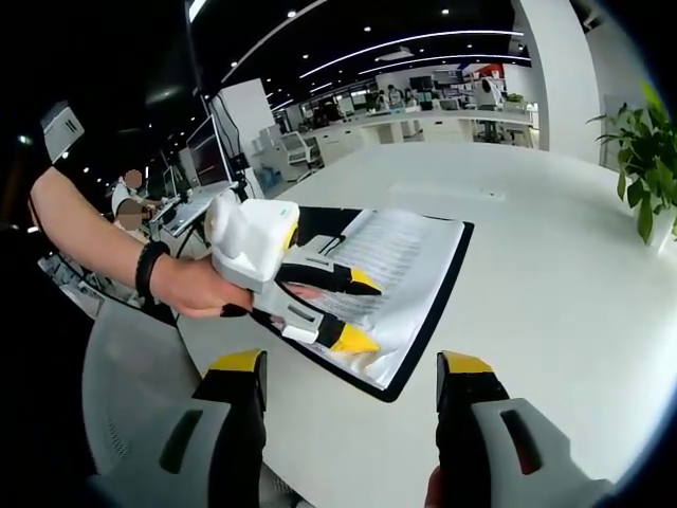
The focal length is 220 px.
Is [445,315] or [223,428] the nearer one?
[223,428]

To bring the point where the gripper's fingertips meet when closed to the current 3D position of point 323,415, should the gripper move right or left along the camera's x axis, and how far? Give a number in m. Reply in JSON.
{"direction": "left", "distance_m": 0.028}

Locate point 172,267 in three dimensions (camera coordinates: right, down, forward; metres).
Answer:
(-0.185, 0.009, 0.184)

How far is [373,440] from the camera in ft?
0.490

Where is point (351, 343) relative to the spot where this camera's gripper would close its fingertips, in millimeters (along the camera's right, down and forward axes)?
(0, 17, 72)

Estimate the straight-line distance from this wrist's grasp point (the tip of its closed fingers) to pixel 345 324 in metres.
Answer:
0.079

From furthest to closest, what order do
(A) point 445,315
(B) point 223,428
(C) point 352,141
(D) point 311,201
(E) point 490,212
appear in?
(C) point 352,141 → (D) point 311,201 → (E) point 490,212 → (A) point 445,315 → (B) point 223,428

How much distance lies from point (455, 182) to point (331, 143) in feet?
8.730

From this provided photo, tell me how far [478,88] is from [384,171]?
434.4 cm

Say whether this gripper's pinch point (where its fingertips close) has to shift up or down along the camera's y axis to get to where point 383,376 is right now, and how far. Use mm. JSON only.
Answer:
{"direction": "down", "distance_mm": 52}

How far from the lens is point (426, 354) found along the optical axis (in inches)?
8.11

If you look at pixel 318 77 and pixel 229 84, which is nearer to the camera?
pixel 229 84

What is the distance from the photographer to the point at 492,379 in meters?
0.066

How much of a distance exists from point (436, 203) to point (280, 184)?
12.507ft

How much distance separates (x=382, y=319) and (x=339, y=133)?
9.427 feet

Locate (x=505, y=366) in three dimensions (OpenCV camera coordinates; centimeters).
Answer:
(15.7, 10.7, 16.1)

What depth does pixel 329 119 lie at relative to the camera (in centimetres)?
446.0

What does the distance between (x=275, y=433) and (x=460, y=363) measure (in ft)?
0.666

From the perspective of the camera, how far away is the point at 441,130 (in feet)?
6.217

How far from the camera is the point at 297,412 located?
188 mm

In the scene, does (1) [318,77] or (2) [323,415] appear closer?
(2) [323,415]

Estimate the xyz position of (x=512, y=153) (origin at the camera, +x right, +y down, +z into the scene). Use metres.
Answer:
(0.628, -0.398, 0.606)

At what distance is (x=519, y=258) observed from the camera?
257mm

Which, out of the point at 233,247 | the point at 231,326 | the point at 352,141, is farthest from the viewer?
the point at 352,141

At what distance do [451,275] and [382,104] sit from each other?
576.3 centimetres

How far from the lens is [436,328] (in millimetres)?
226

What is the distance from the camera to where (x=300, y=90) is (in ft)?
14.273
